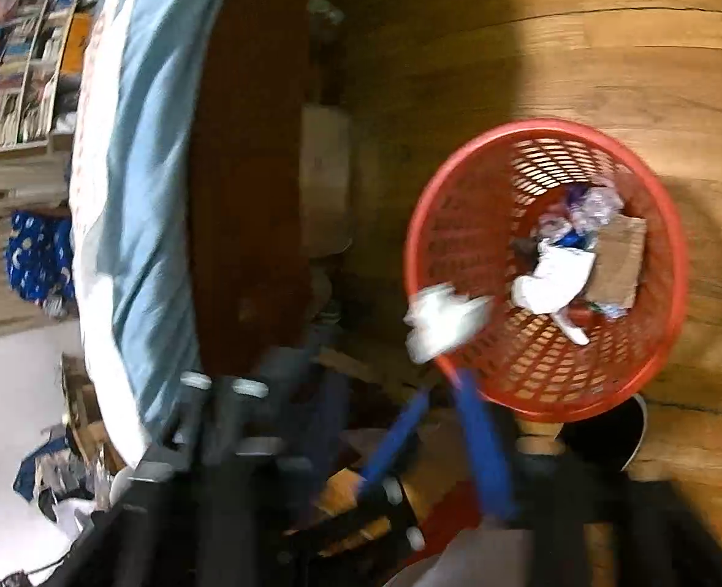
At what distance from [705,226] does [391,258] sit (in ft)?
1.886

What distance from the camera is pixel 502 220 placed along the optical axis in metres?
0.493

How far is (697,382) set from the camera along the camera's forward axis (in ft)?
1.243

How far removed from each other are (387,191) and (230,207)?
40.4 cm

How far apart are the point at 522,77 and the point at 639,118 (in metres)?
0.200

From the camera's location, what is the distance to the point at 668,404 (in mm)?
416

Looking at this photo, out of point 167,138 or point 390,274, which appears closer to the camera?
point 167,138

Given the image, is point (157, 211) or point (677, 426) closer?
point (157, 211)

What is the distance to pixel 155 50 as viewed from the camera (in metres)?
0.275

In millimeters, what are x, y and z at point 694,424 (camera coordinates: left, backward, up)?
(-505, -384, -212)

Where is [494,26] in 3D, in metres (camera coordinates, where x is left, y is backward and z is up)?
(-0.216, -0.494, 0.454)

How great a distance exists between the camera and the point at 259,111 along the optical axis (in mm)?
401

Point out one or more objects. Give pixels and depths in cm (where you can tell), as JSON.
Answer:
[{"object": "wad", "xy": [447, 319]}, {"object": "bed", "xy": [152, 109], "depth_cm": 30.4}]

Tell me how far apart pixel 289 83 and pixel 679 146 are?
0.532 metres

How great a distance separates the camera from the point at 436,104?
61.2 cm

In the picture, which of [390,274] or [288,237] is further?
[390,274]

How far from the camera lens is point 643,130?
380 mm

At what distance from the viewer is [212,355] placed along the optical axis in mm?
407
